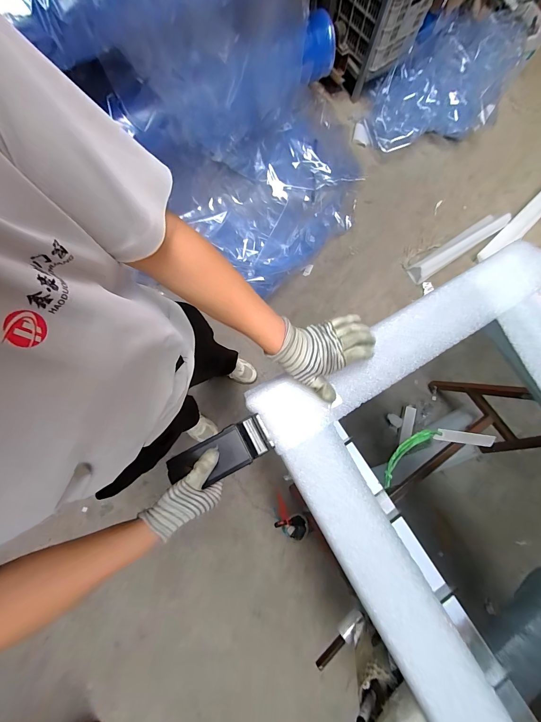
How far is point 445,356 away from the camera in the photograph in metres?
1.378

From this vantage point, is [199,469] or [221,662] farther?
[221,662]

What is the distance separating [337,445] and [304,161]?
162.6 cm

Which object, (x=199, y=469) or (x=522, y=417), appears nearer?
(x=199, y=469)

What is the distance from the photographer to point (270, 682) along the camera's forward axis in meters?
1.109

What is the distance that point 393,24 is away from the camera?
1.436 m

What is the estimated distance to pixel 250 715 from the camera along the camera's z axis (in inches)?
42.31

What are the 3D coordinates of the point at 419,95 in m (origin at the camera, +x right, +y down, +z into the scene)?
(0.750, -1.335, 1.494)

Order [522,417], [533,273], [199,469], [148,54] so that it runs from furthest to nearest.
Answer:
[522,417]
[148,54]
[533,273]
[199,469]

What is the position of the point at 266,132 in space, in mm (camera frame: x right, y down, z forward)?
(-20, -1130, 1473)

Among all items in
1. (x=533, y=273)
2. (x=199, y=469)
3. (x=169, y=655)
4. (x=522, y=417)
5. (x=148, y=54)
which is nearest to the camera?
(x=199, y=469)

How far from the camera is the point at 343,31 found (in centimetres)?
147.8

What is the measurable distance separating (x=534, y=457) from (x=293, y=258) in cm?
148.2

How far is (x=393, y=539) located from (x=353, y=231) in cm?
149.7

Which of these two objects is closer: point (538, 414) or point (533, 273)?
point (533, 273)

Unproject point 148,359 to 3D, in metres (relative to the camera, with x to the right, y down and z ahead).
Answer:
(-0.122, -0.001, 0.298)

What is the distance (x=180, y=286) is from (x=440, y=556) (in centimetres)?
153.6

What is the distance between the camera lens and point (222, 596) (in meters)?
1.215

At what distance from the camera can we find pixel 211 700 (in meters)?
1.096

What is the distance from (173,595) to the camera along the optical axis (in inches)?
47.95

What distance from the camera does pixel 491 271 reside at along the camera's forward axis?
510 millimetres

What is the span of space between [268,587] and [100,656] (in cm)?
69.1

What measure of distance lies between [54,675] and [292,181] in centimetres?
238.4
